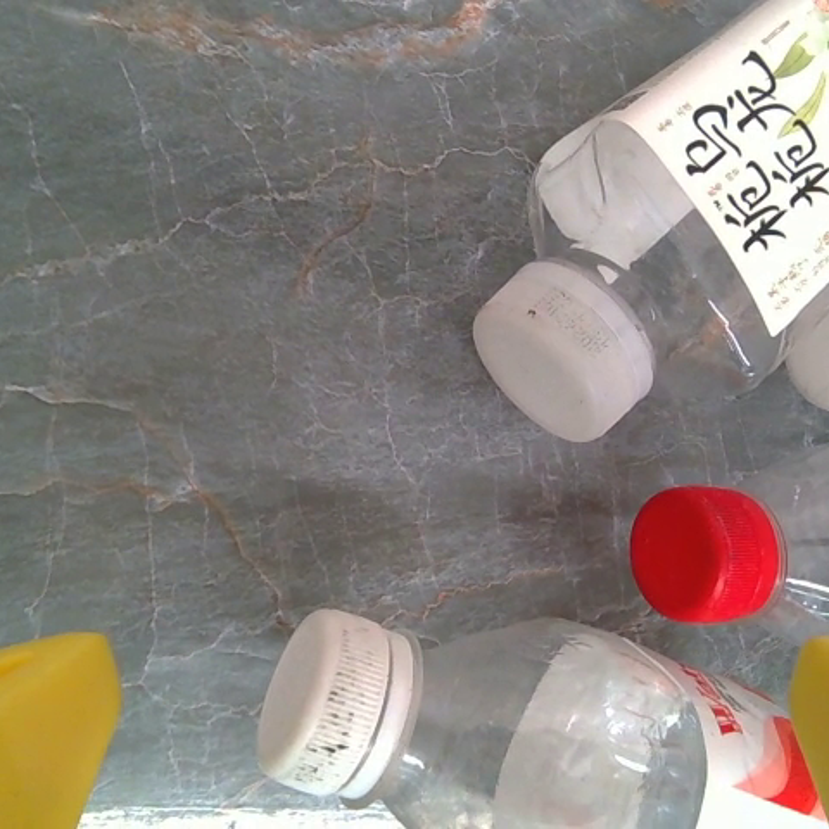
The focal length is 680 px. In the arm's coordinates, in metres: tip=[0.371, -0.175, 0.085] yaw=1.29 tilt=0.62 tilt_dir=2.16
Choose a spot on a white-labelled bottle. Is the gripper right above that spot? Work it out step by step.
White-labelled bottle: at (764, 156)
Where the gripper would land: (324, 567)
Offset right in the image ≈ 0.085 m
Offset up in the image ≈ 0.090 m
Image right, in the arm's axes = (cos(yaw), sin(yaw)) = (cos(1.29), sin(1.29)) = (0.277, 0.961)
Image up, in the arm's axes = (-sin(yaw), cos(yaw)) = (-0.961, 0.277)
Move = offset right × image right + offset up × image up = 0.085 × (0.277, 0.961) + 0.090 × (-0.961, 0.277) = (-0.063, 0.107) m
Goal = tip + move = (0.371, -0.175) + (-0.063, 0.107) = (0.308, -0.068) m
Distance to move = √((-0.063)² + 0.107²) = 0.124 m
Lined up (within 0.02 m)? 0.124 ≥ 0.02, so no
